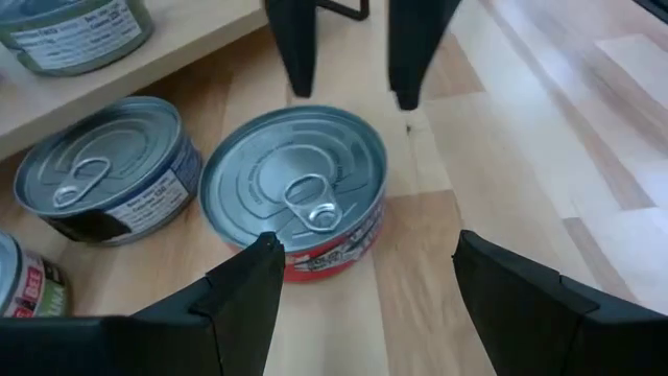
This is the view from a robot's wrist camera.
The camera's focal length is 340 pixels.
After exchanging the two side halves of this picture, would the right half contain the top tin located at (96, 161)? yes
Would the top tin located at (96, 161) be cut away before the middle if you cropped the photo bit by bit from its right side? no
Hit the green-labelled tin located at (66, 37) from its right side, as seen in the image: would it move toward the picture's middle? no
